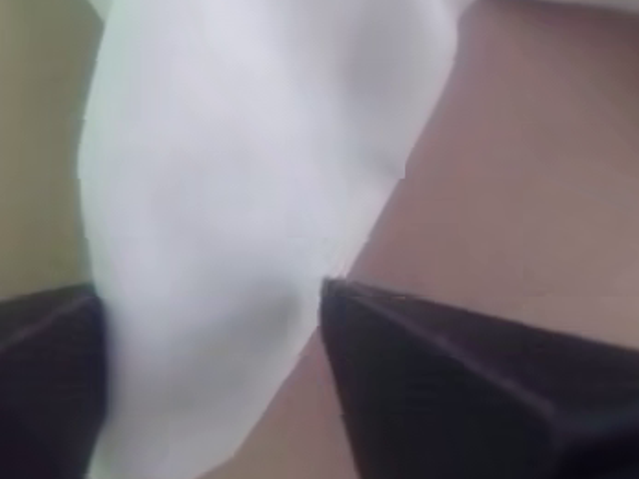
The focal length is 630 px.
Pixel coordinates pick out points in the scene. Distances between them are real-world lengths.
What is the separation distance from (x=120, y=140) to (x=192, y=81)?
1.4 centimetres

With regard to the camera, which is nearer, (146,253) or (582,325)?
(146,253)

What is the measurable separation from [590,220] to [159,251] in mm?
110

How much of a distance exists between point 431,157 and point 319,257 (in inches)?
2.10

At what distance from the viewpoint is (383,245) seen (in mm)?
152

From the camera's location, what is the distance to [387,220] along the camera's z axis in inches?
5.96

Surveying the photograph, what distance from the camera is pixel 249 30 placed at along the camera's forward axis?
3.71 inches

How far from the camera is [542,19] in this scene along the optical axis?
14.9cm

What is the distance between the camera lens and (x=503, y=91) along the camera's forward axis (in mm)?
150

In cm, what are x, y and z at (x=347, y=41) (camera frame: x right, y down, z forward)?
(0.5, -3.3, 10.2)

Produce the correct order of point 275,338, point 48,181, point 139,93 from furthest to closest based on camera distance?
point 48,181
point 275,338
point 139,93

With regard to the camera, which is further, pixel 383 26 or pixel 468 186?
pixel 468 186

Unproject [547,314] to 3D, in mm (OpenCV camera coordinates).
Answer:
(58, 20, 154)

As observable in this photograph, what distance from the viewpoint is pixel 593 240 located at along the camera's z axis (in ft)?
0.501

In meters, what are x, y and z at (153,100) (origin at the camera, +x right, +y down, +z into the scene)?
(-0.025, -0.021, 0.090)

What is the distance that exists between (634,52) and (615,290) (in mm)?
62

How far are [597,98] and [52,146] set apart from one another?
14.1 centimetres

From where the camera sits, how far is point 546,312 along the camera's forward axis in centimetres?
15.3

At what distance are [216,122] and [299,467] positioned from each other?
9.8cm

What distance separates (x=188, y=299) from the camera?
0.326ft

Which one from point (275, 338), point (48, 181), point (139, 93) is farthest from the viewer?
point (48, 181)

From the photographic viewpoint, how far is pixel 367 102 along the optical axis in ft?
0.352
